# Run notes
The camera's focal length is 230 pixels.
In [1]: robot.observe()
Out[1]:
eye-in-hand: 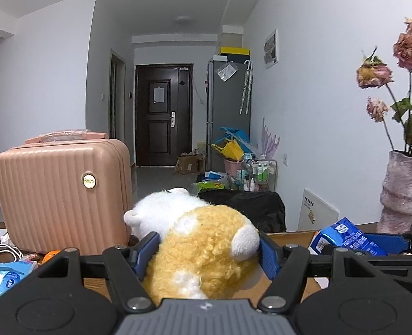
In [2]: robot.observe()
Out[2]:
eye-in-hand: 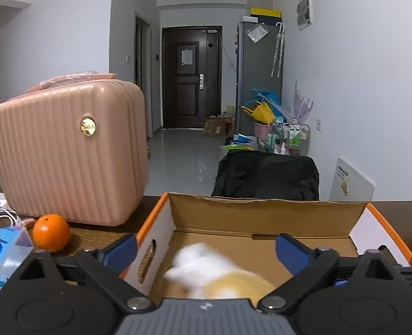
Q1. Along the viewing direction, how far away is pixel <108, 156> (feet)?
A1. 1.0 ft

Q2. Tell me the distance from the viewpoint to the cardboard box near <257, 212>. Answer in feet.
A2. 1.1 ft

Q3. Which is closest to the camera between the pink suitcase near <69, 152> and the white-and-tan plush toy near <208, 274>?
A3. the white-and-tan plush toy

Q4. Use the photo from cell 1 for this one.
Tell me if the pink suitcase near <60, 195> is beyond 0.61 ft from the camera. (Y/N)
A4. Y

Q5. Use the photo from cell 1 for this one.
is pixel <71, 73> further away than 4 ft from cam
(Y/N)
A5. Y

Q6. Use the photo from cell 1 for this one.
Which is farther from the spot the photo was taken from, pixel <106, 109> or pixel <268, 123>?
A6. pixel <106, 109>

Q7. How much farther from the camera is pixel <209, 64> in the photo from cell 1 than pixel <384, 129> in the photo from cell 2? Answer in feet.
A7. 6.3 ft

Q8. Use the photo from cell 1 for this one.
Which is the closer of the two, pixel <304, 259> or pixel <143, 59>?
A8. pixel <304, 259>

